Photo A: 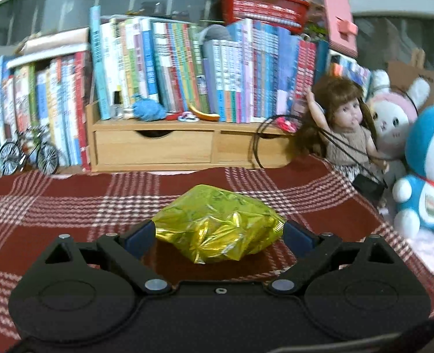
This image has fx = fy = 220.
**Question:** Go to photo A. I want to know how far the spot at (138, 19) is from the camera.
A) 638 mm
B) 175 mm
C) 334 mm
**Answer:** C

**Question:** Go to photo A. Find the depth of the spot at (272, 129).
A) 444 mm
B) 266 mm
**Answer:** A

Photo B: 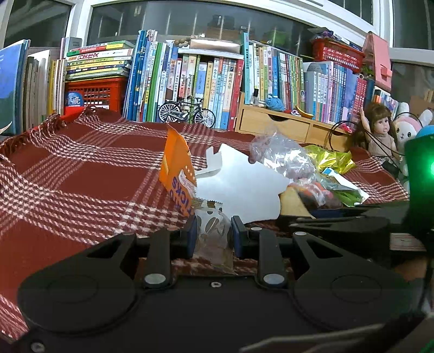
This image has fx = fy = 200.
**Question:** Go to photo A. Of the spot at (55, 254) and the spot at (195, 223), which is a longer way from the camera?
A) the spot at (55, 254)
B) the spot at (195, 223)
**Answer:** B

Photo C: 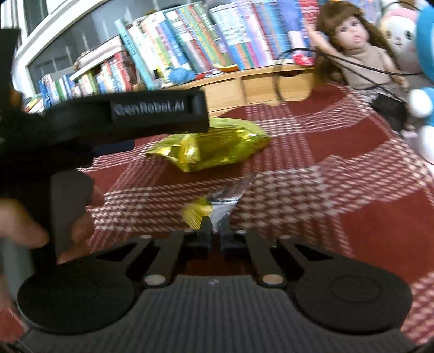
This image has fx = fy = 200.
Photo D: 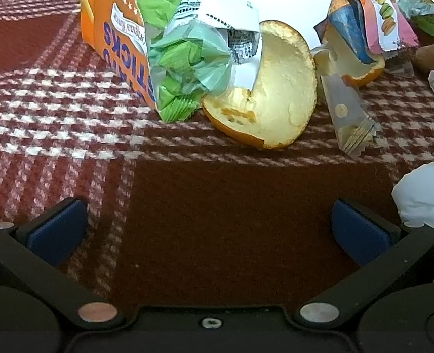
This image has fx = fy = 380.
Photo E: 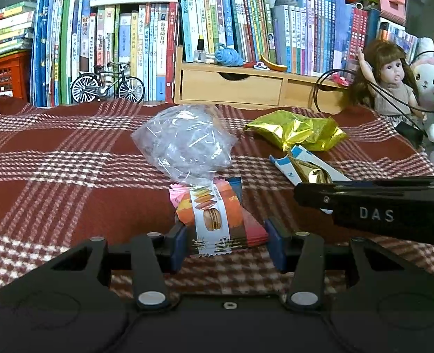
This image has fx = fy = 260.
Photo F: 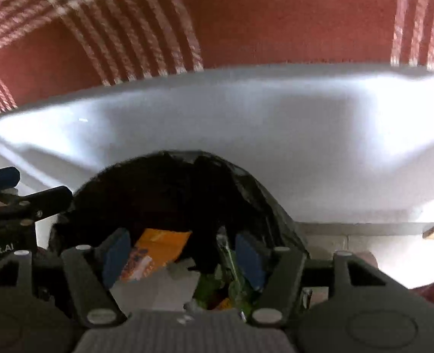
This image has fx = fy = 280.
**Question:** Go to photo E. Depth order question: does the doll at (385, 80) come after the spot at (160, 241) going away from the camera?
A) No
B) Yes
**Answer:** B

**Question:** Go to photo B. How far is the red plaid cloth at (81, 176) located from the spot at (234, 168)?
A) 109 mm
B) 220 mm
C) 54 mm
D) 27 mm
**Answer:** B

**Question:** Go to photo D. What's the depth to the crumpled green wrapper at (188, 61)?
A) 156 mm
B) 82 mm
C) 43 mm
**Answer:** A

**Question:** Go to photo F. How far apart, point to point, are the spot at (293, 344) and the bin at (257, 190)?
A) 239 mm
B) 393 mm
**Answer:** A

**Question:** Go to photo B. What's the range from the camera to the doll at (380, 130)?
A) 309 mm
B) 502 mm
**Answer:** B

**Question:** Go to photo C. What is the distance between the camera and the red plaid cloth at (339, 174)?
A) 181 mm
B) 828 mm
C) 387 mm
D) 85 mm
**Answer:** A

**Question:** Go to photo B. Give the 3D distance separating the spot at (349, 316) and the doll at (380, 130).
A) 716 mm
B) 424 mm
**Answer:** A

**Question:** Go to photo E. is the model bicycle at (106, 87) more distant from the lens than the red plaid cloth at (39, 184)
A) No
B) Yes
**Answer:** B

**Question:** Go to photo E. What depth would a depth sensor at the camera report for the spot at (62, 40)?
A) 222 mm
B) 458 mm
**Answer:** B

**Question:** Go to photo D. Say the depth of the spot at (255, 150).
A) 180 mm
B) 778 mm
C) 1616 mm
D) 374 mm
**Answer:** A

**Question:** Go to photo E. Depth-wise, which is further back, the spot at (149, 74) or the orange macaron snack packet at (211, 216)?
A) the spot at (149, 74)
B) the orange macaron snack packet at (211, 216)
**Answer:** A

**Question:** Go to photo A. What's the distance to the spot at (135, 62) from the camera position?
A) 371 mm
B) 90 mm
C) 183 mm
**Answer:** A

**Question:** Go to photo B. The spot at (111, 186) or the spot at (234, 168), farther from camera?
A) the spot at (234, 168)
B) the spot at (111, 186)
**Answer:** A

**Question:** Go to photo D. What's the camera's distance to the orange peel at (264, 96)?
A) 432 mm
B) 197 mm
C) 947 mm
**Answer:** B

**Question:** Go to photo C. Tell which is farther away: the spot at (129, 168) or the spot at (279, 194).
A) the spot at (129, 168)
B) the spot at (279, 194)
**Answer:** A

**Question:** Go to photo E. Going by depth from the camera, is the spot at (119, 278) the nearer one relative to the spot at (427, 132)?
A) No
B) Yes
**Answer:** B

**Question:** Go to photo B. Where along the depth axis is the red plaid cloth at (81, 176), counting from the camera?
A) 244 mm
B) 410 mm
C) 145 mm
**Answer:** A

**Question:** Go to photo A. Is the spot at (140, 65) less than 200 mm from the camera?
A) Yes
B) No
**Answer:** B

